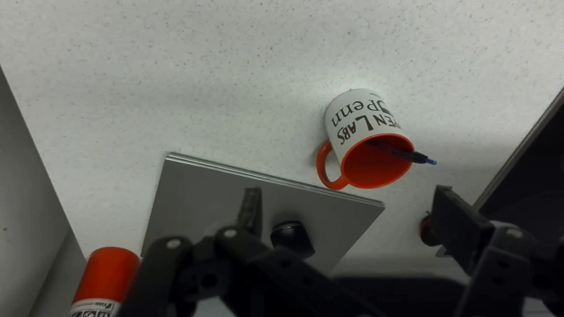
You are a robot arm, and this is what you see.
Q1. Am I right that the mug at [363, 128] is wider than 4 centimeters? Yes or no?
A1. yes

